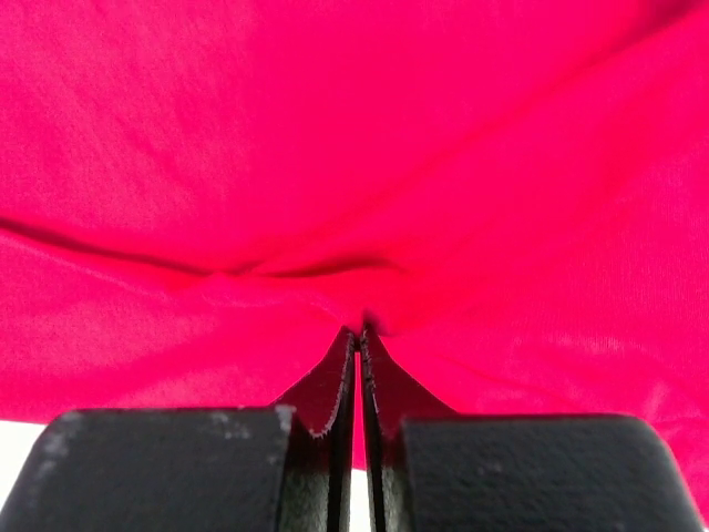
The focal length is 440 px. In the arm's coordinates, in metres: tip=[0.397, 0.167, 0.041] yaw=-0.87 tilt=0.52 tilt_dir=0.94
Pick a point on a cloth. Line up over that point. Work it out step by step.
Cloth: at (242, 177)
Spot straight below the gripper: (364, 306)
Gap right in the picture ≈ -0.048 m
Gap up in the picture ≈ 0.046 m
Picture right, in the arm's axes = (cos(yaw), sin(yaw)) = (cos(-0.87), sin(-0.87)) = (0.645, -0.764)
Picture up, in the arm's axes = (-sin(yaw), cos(yaw)) = (0.764, 0.645)
Move = gap right × picture right + gap up × picture up = -0.048 × (0.645, -0.764) + 0.046 × (0.764, 0.645) = (0.004, 0.066) m
Goal = tip + move = (0.397, 0.167) + (0.004, 0.066) = (0.401, 0.233) m
Length of the move = √(0.004² + 0.066²) = 0.066 m
Lined up before moving (within 0.02 m)? 0.066 ≥ 0.02, so no
